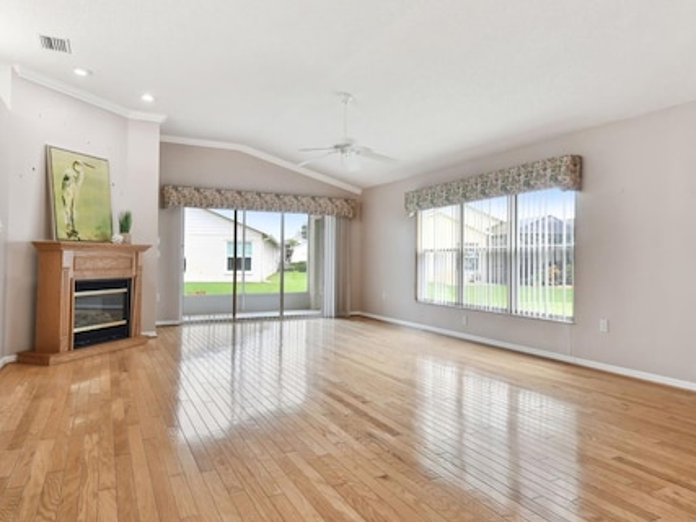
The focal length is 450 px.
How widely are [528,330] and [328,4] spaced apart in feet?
14.3

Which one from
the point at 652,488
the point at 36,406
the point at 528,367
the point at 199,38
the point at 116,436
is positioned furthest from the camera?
the point at 528,367

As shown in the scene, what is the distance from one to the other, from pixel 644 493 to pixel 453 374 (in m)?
2.35

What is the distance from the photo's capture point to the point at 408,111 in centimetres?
532

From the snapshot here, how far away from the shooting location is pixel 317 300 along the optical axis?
908 cm

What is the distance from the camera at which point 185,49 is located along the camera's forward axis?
14.1 ft

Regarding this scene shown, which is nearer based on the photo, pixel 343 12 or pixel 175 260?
pixel 343 12

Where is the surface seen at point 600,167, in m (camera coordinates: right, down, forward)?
(2.72, -1.01, 4.96)

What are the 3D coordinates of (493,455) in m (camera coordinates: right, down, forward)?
(0.84, 1.13, 2.61)

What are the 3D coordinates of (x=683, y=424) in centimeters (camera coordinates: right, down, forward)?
(237, 116, 322)

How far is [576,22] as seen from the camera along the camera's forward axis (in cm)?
333

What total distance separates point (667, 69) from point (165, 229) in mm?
6740

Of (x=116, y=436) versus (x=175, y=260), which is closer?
(x=116, y=436)

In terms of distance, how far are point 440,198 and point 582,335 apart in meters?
2.89

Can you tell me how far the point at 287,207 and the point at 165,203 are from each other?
213cm

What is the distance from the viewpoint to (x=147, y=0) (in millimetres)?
3480

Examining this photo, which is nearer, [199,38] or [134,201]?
[199,38]

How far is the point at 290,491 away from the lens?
2141 millimetres

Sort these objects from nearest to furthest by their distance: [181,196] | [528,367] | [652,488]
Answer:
[652,488]
[528,367]
[181,196]

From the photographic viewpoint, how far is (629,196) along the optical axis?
4690 mm

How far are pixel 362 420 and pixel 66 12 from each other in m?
3.98

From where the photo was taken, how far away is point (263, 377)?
4.27 meters

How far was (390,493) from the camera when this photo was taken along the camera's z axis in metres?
2.15
